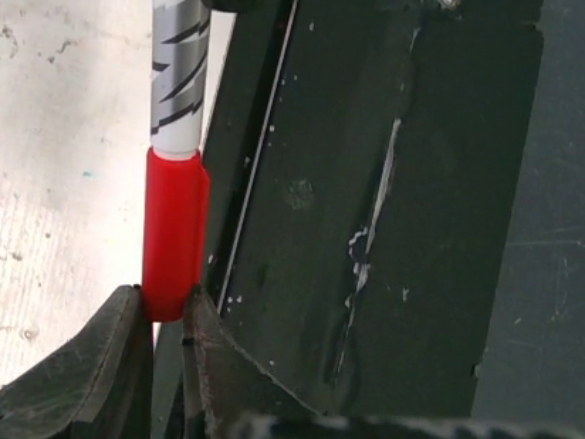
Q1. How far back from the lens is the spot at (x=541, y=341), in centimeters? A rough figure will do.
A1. It's about 34 centimeters away.

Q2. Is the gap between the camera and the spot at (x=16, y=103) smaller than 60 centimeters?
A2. Yes.

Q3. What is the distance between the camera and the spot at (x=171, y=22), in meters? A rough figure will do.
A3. That's 0.10 meters.

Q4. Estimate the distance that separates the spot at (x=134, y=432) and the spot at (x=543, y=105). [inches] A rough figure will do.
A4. I get 13 inches.

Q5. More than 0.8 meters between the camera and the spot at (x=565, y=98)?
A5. No.

